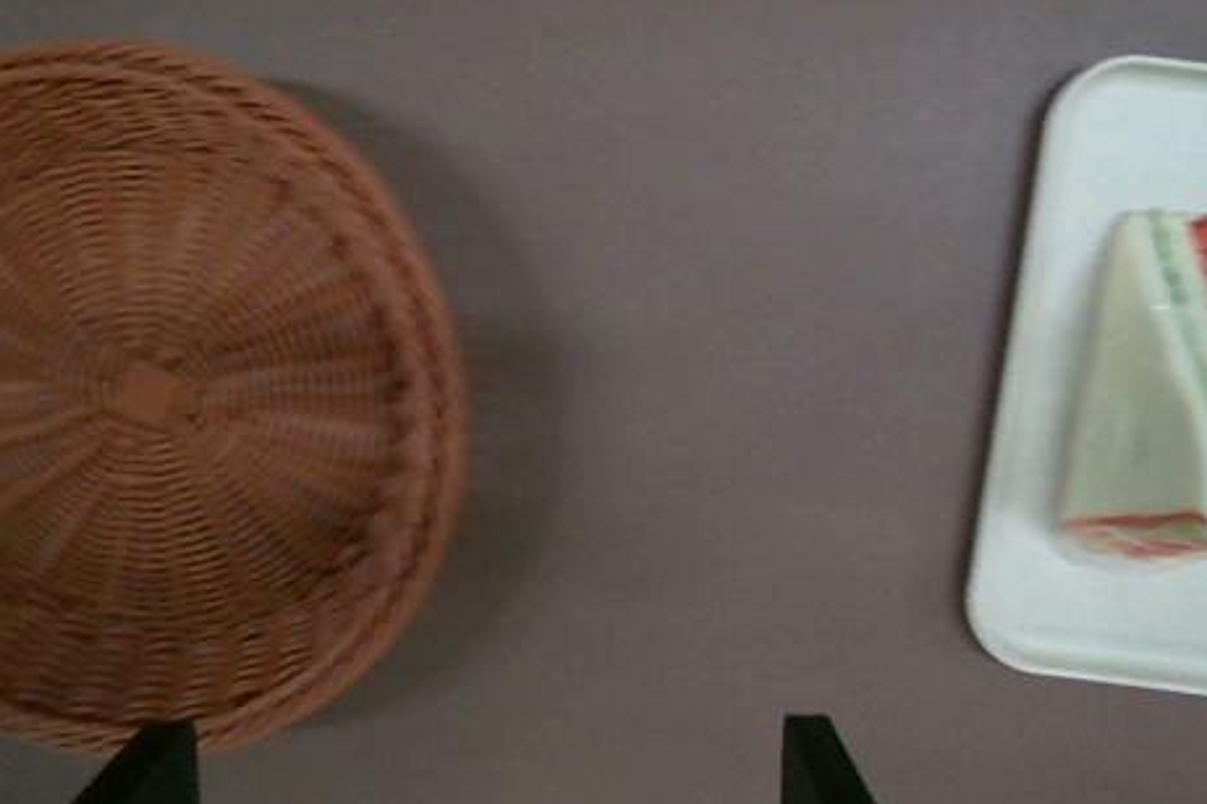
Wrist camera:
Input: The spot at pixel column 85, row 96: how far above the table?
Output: 4.6 cm
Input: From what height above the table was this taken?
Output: 44.2 cm
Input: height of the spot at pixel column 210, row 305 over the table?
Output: 1.6 cm
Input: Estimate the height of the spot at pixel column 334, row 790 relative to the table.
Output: 0.0 cm
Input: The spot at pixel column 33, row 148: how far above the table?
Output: 2.6 cm
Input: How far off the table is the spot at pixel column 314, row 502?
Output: 1.5 cm
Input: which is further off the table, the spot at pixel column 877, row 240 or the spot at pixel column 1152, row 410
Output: the spot at pixel column 1152, row 410
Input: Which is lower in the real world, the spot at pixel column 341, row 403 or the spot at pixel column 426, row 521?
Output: the spot at pixel column 341, row 403
